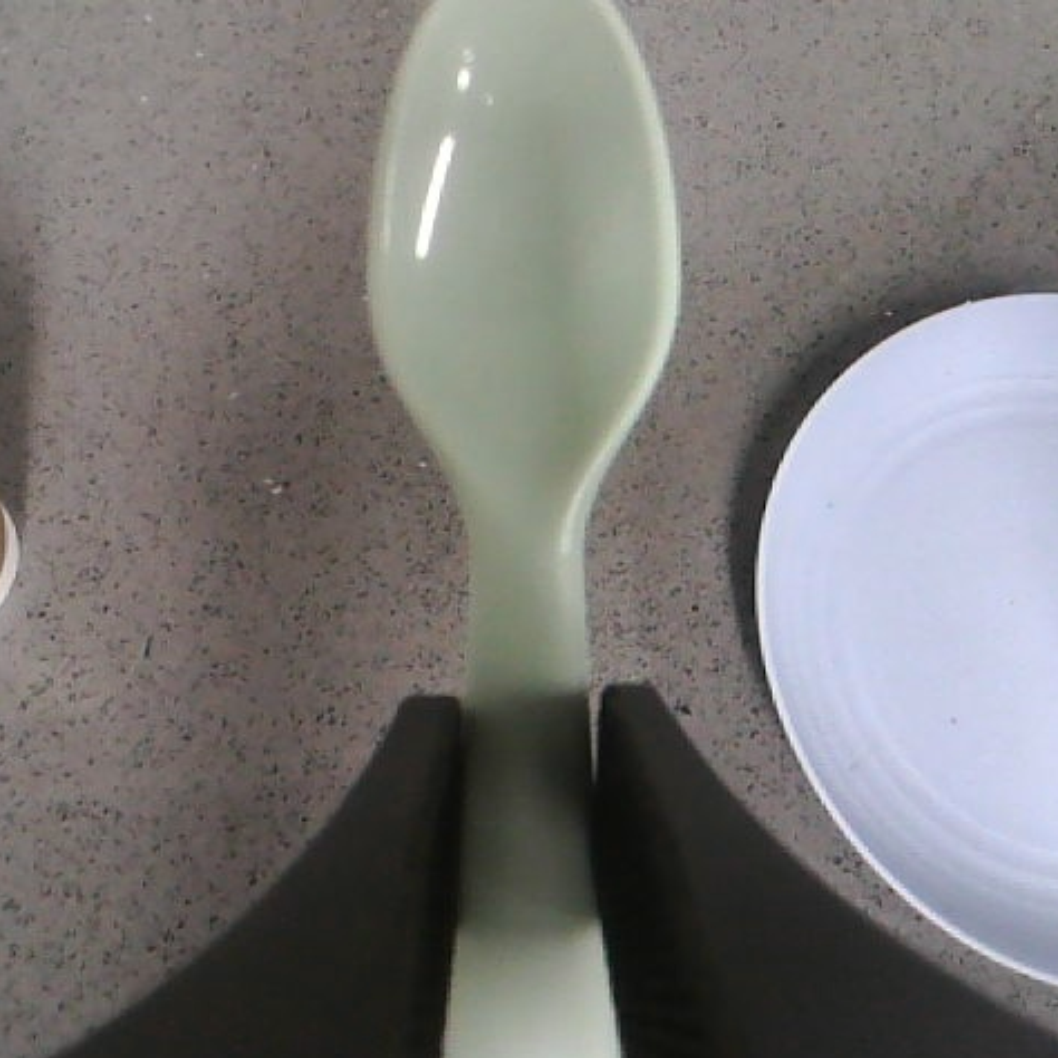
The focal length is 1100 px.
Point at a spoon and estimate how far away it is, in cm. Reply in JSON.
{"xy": [521, 202], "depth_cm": 12.4}
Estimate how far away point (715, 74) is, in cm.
43.9
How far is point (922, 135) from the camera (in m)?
0.436
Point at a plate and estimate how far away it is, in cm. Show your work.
Location: (1012, 545)
Edges: (1010, 297), (1010, 965)
Apparent size = 965 - 297 = 668 px
Actual size ≈ 21.4 cm
Depth = focal length * actual size / apparent size = 1100 * 21.4 / 668 = 35.2 cm
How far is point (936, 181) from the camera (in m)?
0.430
